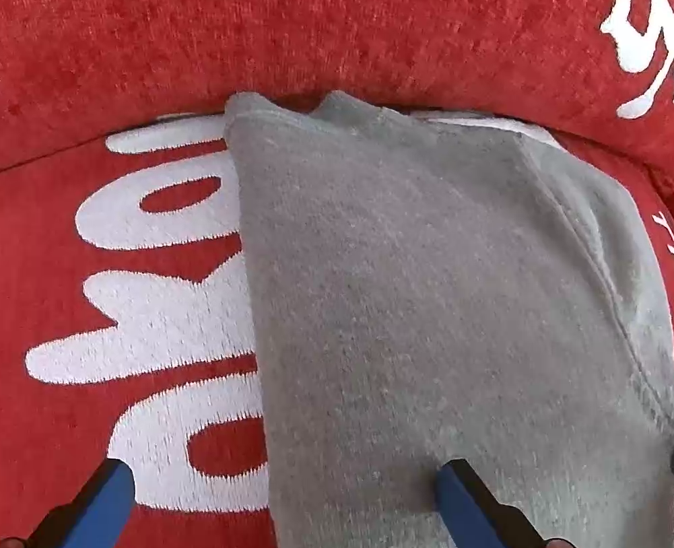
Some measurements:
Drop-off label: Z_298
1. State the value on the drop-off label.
The drop-off label is Z_298.
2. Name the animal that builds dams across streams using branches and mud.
The beaver builds dams across streams using branches and mud.
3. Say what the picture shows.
A folded grey garment lies on red plush fabric with large white lettering, with the two tips of a gripper at the bottom edge.
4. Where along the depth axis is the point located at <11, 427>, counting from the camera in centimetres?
Around 14.5cm.
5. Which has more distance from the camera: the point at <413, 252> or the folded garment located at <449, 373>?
The point at <413, 252>.
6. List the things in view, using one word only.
Garment
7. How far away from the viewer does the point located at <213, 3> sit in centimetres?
Around 16.7cm.
